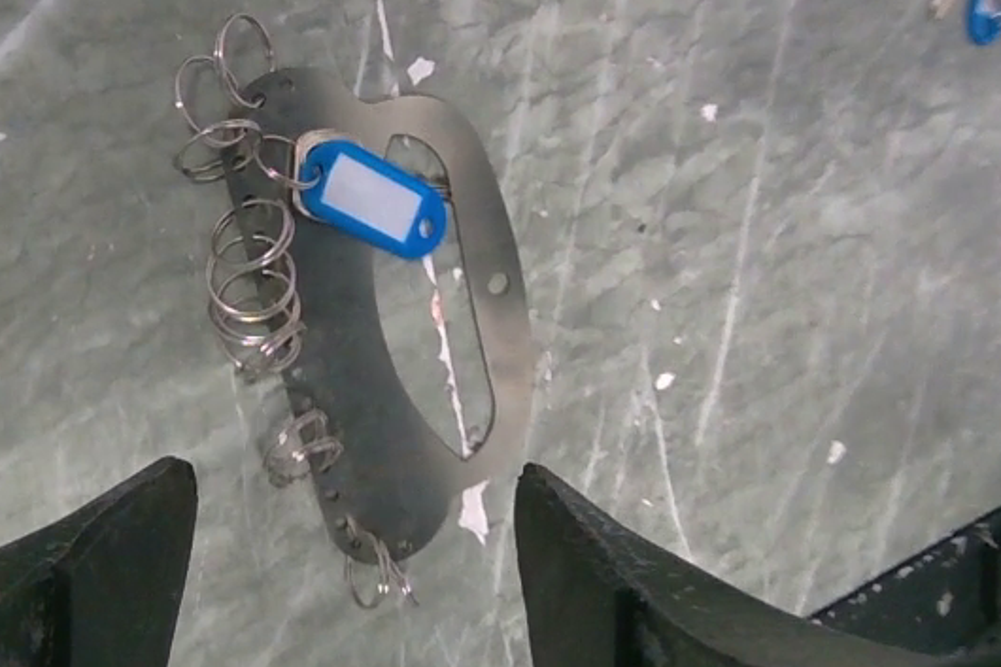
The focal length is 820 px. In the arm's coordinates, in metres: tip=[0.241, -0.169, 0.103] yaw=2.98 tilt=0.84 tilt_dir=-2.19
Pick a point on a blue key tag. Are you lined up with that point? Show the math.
Blue key tag: pixel (367, 199)
Going straight down, the gripper lands at: (225, 395)
Offset right in the image ≈ 0.039 m
Offset up in the image ≈ 0.054 m
Image right, in the arm's axes = (cos(yaw), sin(yaw)) = (cos(2.98), sin(2.98)) = (-0.987, 0.161)
Image up, in the arm's axes = (-sin(yaw), cos(yaw)) = (-0.161, -0.987)
Move = offset right × image right + offset up × image up = 0.039 × (-0.987, 0.161) + 0.054 × (-0.161, -0.987) = (-0.047, -0.047) m
New position = tip + move = (0.241, -0.169) + (-0.047, -0.047) = (0.194, -0.216) m
Distance to move = √((-0.047)² + (-0.047)²) = 0.066 m
Lined up (within 0.02 m)? 0.066 ≥ 0.02, so no
